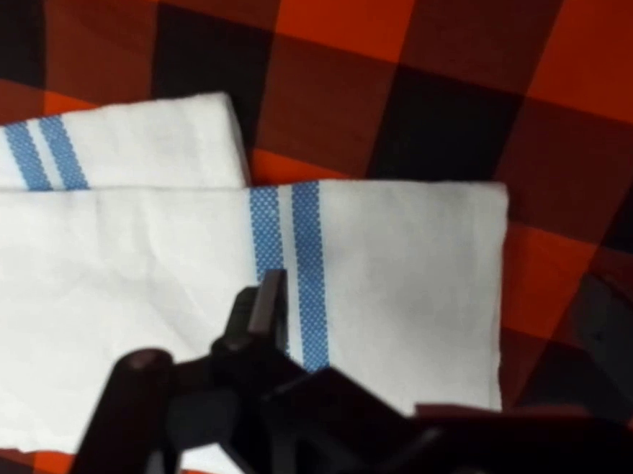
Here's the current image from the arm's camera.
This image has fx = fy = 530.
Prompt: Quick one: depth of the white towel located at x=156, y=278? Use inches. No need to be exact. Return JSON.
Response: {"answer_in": 8}

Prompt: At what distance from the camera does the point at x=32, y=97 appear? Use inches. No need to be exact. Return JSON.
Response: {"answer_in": 8}

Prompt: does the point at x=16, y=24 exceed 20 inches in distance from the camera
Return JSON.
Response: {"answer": false}

